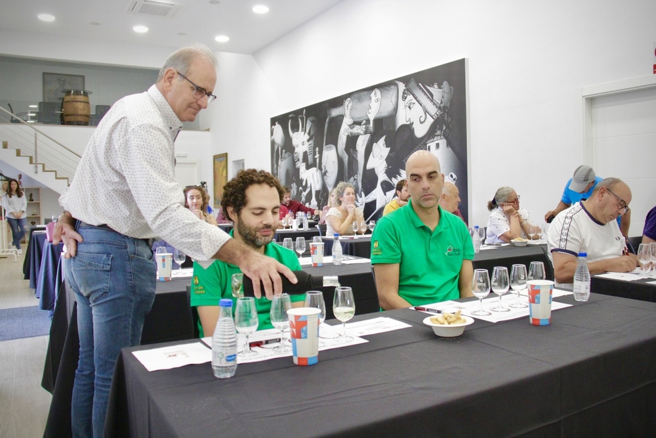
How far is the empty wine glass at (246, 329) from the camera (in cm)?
135.4
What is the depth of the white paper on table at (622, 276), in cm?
279.3
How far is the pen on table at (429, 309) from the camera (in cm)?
195.2
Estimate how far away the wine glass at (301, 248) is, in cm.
373.2
